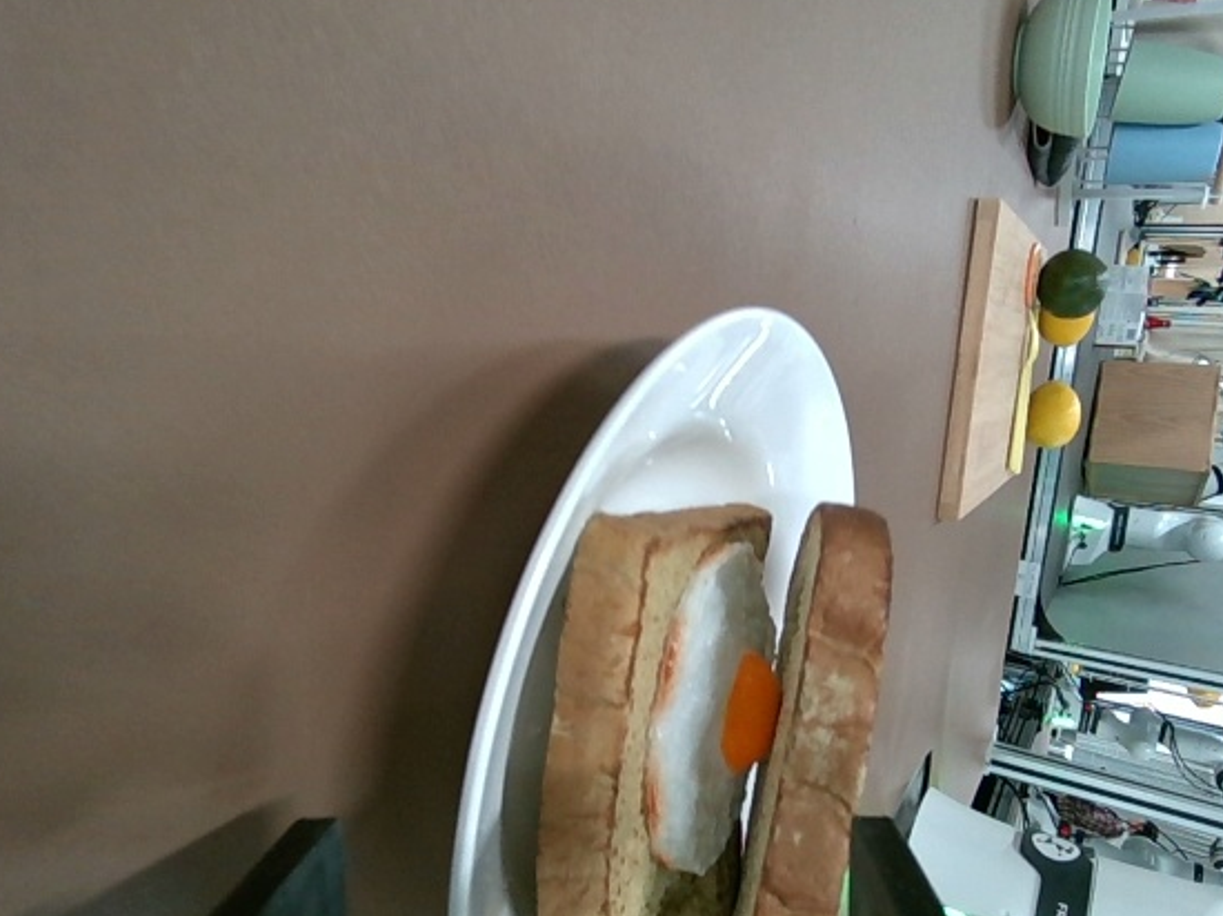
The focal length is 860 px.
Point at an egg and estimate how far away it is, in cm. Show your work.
Pixel: (721, 621)
Edge pixels: (674, 868), (740, 544)
Apparent size = √((740 − 674)² + (868 − 544)²) = 331 px
Actual size ≈ 8.6 cm
Depth = focal length × actual size ÷ apparent size = 860 × 8.6 ÷ 331 = 22.3 cm
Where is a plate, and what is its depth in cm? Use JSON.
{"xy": [730, 416], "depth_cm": 25.0}
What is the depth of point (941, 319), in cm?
57.1
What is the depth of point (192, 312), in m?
0.125
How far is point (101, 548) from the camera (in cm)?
11.9
